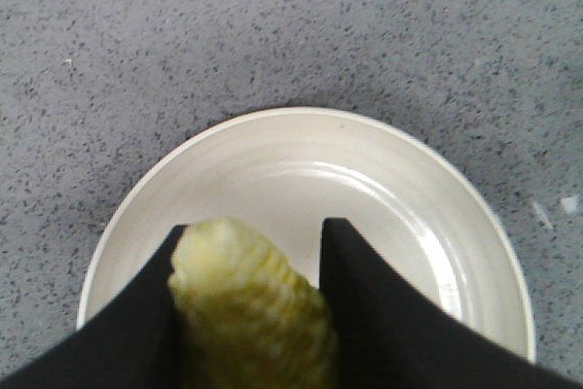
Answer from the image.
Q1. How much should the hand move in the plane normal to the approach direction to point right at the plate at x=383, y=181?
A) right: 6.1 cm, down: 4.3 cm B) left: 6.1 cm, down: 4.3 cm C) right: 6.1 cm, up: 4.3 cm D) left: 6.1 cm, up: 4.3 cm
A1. A)

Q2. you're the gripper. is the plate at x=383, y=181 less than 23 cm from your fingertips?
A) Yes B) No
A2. A)

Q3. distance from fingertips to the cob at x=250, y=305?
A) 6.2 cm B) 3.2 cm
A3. B)

